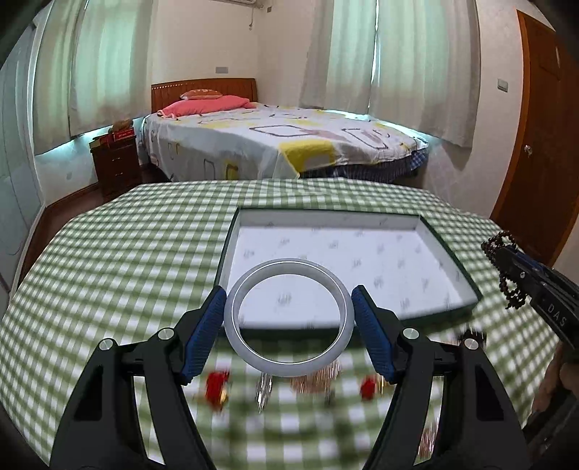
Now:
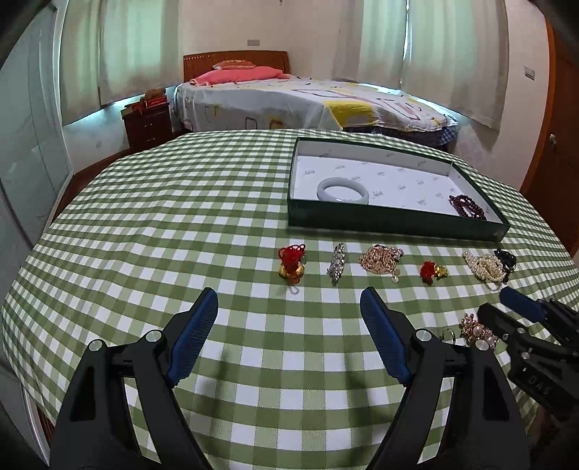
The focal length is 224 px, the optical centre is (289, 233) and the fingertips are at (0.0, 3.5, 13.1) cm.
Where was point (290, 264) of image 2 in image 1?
[213, 393]
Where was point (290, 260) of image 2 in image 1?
[214, 389]
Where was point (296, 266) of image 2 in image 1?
[219, 395]
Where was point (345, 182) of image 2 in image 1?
[288, 268]
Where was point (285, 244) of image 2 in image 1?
[212, 365]
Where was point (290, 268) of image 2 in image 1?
[213, 397]
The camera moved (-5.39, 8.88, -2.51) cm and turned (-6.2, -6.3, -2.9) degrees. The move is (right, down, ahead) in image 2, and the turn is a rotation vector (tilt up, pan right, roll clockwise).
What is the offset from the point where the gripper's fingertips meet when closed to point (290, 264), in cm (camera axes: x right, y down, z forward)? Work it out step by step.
In image 1: (213, 393)
Lens distortion: too large to triangulate
Estimated depth ≈ 18.7 cm
Right of the camera = (x − centre x) × depth / focal length = (290 − 289) × 18.7 / 224 = 0.1 cm
Down from the camera = (y − centre y) × depth / focal length = (264 − 233) × 18.7 / 224 = 2.6 cm
Offset = (right, down, depth) − fingertips = (0.1, 2.6, 18.7) − (0.0, 3.5, 13.1) = (0.1, -0.9, 5.6) cm
Between the fingers? no
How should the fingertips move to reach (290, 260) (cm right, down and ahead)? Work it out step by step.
In image 1: (214, 389)
Lens distortion: too large to triangulate
Estimated depth ≈ 18.9 cm
Right of the camera = (x − centre x) × depth / focal length = (290 − 289) × 18.9 / 224 = 0.1 cm
Down from the camera = (y − centre y) × depth / focal length = (260 − 233) × 18.9 / 224 = 2.3 cm
Offset = (right, down, depth) − fingertips = (0.1, 2.3, 18.9) − (0.0, 3.5, 13.1) = (0.1, -1.2, 5.8) cm
Between the fingers? no
